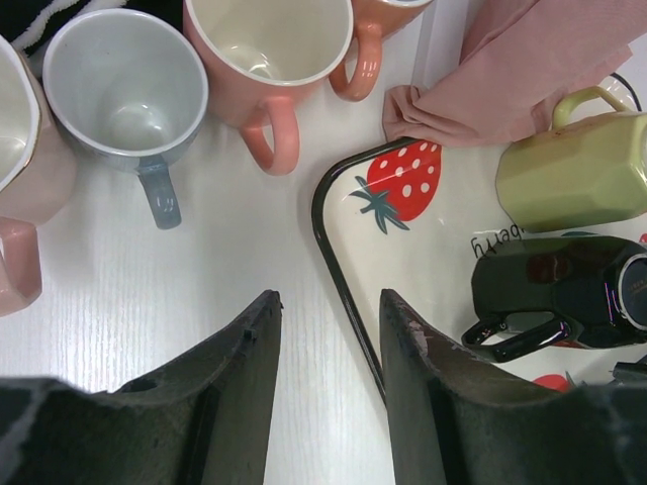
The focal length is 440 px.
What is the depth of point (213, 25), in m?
0.27
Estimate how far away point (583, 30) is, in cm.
20.6
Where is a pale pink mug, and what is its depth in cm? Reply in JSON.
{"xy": [385, 22], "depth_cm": 24.7}
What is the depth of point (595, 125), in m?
0.29
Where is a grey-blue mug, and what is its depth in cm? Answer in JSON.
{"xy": [123, 71], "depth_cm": 23.6}
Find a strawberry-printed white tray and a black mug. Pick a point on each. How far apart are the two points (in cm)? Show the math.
Strawberry-printed white tray: pixel (408, 216), depth ~ 33.7 cm
Black mug: pixel (572, 292), depth ~ 26.9 cm
Gap across the image ~ 10.4 cm
Depth gap = 33.7 - 26.9 = 6.8 cm
Straight-line distance = sqrt(gap across the image**2 + depth gap**2) = sqrt(10.4**2 + 6.8**2) = 12.4 cm
